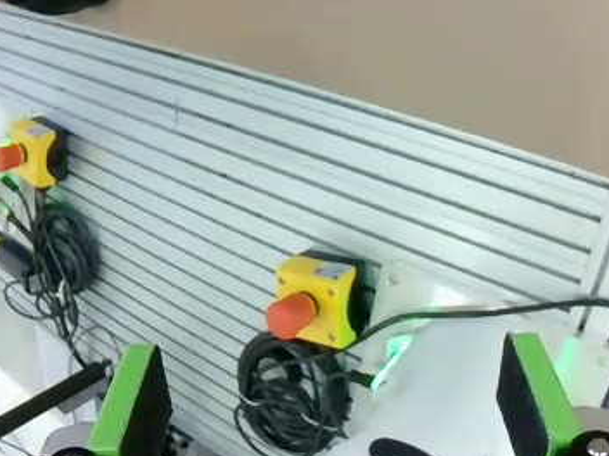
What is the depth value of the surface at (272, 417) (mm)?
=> 743
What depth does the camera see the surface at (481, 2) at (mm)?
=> 353
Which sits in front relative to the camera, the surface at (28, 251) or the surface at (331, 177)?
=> surface at (331, 177)
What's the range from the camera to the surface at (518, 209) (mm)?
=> 524
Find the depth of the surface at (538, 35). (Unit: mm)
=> 341
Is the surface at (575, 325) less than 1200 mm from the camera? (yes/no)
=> yes
